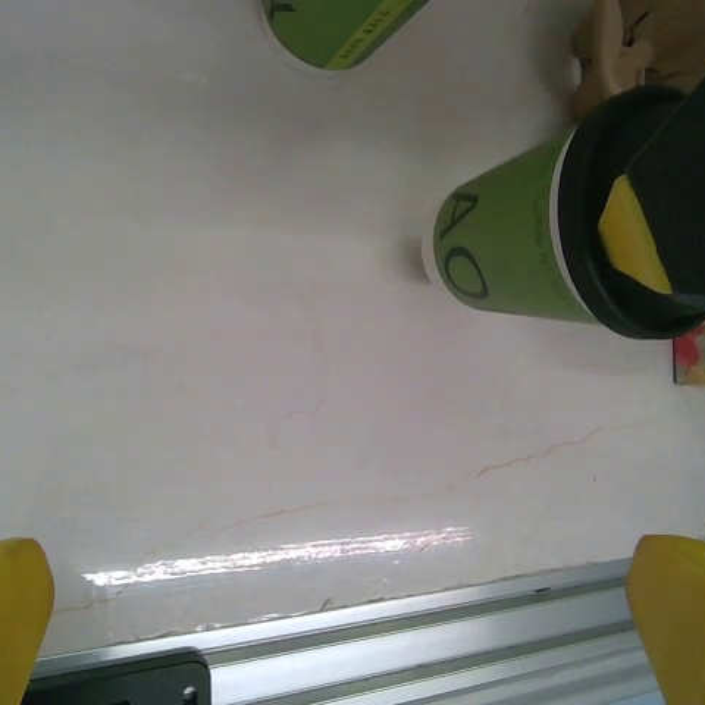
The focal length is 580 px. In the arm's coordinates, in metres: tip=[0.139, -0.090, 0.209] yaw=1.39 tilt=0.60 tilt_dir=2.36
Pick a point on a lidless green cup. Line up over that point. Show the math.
Lidless green cup: pixel (329, 35)
Where the gripper would land: (190, 440)
Gap right in the image: about 0.058 m
Gap up in the image: about 0.185 m
Image right, in the arm's axes = (cos(yaw), sin(yaw)) = (cos(1.39), sin(1.39)) = (0.180, 0.984)
Image up, in the arm's axes = (-sin(yaw), cos(yaw)) = (-0.984, 0.180)
Move = gap right * image right + gap up * image up = 0.058 * (0.180, 0.984) + 0.185 * (-0.984, 0.180) = (-0.172, 0.090) m
Goal = tip + move = (0.139, -0.090) + (-0.172, 0.090) = (-0.033, 0.000) m
Distance to move = sqrt((-0.172)^2 + 0.090^2) = 0.194 m
Lined up to begin with (within 0.02 m)? 0.194 >= 0.02, so no
